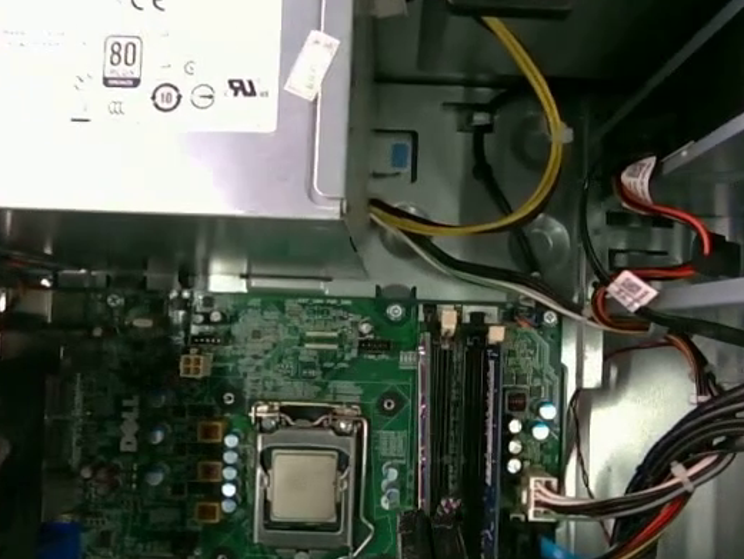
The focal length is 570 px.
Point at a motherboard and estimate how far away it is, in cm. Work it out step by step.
Position in the image: (247, 441)
Edges: (59, 468), (560, 468)
Apparent size = 560 - 59 = 501 px
True size ≈ 23.4 cm
Depth = focal length × true size / apparent size = 570 × 23.4 / 501 = 26.6 cm
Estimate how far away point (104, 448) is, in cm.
26.5
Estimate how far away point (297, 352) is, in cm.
26.7
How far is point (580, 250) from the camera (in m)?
0.28
